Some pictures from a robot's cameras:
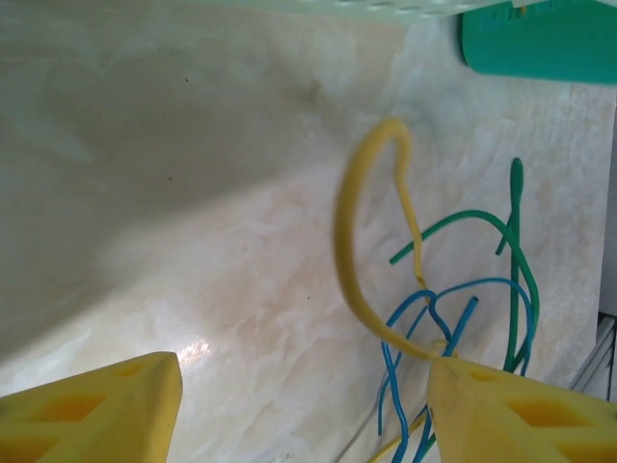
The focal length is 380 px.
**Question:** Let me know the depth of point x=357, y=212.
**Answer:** That's 6.7 inches.

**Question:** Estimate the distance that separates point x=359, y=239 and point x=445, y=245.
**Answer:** Looks like 2.9 inches.

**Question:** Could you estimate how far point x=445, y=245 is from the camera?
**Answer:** Looks like 8.6 inches.

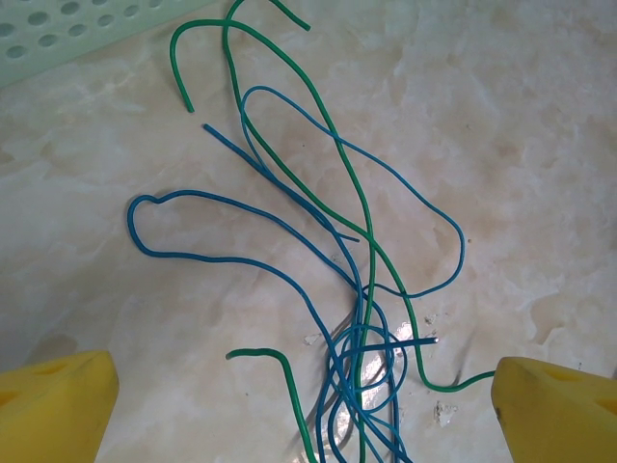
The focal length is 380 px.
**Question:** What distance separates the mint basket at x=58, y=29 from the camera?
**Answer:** Close to 7.1 inches.

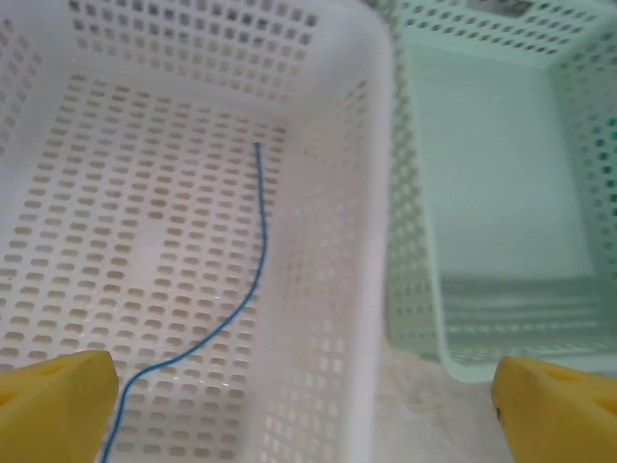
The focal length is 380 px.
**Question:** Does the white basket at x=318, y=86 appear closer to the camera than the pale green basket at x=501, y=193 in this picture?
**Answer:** Yep

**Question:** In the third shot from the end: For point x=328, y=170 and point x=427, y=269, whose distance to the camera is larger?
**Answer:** Probably point x=427, y=269.

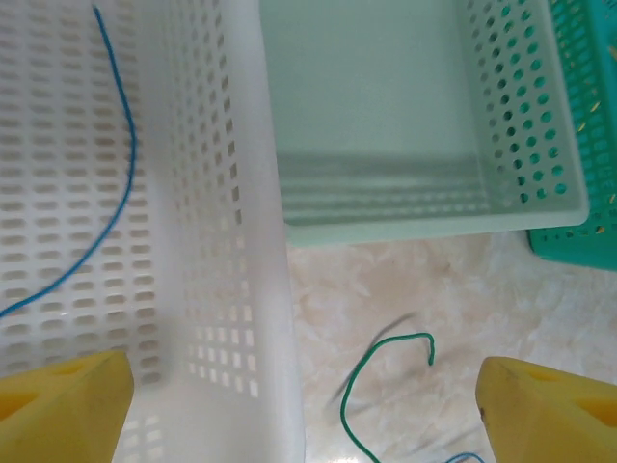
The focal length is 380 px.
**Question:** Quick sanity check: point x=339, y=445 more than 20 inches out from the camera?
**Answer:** Nope

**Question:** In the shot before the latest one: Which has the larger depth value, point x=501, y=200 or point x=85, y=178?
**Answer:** Point x=501, y=200, it's more distant.

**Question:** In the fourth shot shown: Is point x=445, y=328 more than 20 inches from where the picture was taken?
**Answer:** Nope

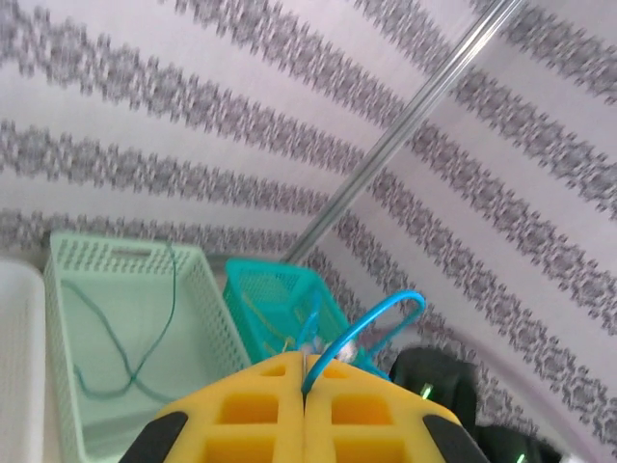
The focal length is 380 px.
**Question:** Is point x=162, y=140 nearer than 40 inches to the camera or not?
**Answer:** Yep

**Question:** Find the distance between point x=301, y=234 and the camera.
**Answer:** Depth: 39.0 inches.

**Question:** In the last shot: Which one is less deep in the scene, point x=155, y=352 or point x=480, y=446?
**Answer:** Point x=480, y=446 is nearer the lens.

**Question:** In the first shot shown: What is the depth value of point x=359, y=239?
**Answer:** I'd estimate 6.8 inches.

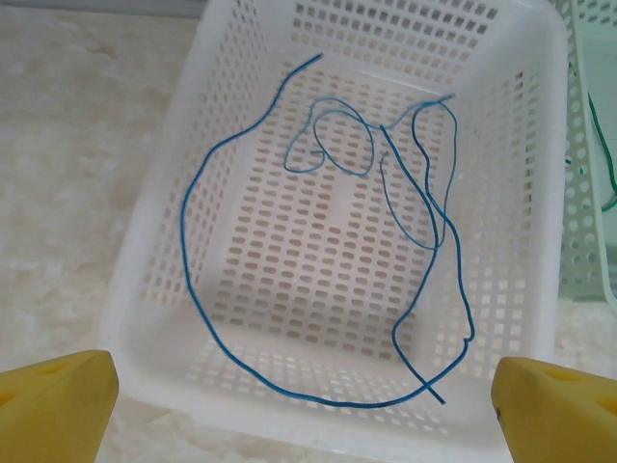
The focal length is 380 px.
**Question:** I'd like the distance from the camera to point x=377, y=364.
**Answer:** Looks like 12.4 inches.

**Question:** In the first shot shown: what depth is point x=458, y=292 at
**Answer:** I'd say 9.3 inches.

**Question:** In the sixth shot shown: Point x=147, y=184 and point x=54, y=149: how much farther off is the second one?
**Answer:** Just about 3.9 inches.

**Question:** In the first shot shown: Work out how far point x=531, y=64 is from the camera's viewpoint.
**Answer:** Roughly 6.7 inches from the viewpoint.

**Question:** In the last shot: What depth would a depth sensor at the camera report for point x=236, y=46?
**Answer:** 11.4 inches or so.

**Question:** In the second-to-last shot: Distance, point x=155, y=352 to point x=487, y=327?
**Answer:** They're about 23.8 inches apart.

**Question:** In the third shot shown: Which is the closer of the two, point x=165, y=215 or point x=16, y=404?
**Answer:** Point x=16, y=404, it seems.

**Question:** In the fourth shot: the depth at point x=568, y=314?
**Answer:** Close to 14.8 inches.

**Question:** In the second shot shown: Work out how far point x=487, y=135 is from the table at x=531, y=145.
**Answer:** Around 1.7 inches.

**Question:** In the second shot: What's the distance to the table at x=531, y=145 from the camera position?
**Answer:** Looks like 12.0 inches.

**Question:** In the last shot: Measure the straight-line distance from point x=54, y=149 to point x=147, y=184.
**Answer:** Around 6.5 inches, point to point.

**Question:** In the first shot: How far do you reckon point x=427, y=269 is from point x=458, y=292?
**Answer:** I get 1.6 inches.

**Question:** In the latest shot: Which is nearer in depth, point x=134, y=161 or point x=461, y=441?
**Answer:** Closer: point x=461, y=441

